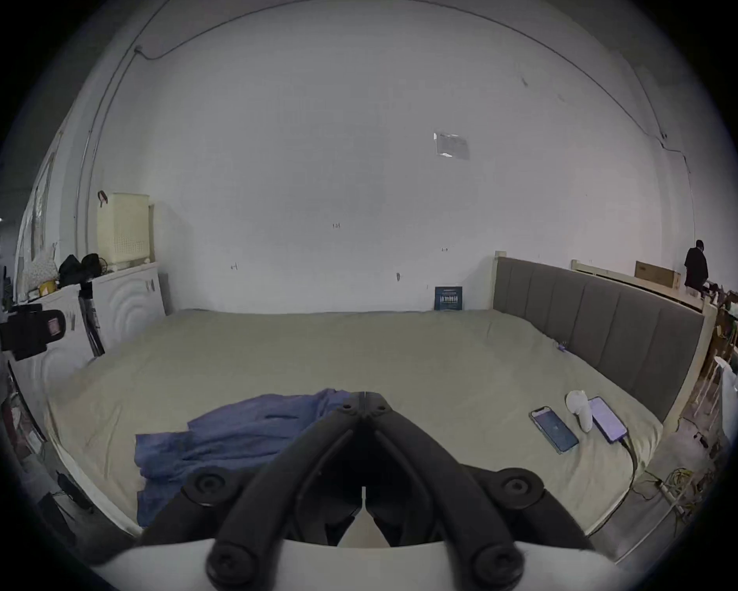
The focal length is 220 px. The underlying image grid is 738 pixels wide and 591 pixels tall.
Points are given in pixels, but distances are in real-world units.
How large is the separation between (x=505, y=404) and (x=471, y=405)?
0.092 m

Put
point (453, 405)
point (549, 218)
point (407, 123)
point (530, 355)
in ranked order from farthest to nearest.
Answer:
1. point (549, 218)
2. point (407, 123)
3. point (530, 355)
4. point (453, 405)

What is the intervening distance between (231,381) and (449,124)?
162.6 cm

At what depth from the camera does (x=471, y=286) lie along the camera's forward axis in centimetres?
126.6

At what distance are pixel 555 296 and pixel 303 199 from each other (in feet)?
4.237

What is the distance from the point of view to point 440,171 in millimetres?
1104

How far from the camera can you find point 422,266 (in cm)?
122.7

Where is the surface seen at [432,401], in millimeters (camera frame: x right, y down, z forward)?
(156, 258, 489)

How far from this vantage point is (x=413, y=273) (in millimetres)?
1235

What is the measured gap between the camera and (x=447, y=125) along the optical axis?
3.378 feet

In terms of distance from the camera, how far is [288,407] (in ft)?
1.279

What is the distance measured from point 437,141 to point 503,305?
1006mm

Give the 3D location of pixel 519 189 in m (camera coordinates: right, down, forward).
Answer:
(0.979, -0.691, 1.133)

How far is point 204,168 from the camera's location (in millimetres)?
1006

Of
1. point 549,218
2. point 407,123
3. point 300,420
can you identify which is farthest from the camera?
point 549,218

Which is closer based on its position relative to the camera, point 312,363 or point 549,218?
point 312,363

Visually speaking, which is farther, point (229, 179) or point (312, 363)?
point (229, 179)

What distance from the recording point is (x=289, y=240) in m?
1.158

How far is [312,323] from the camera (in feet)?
3.323

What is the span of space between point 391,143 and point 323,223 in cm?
59.7

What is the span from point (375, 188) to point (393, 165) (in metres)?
0.175

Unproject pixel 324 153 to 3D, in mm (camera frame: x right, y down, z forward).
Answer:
(-241, -781, 1053)

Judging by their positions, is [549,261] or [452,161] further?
[549,261]
